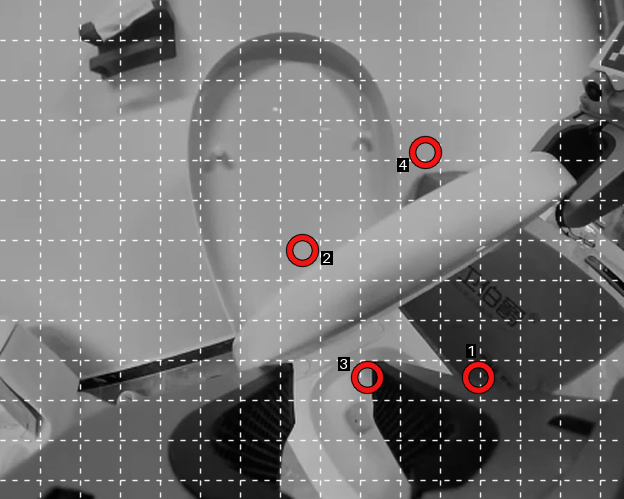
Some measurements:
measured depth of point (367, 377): 20.3in.
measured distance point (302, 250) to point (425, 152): 23.9in.
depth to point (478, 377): 23.4in.
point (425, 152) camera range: 26.1in.
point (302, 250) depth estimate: 16.3in.
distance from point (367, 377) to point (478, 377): 20.7in.
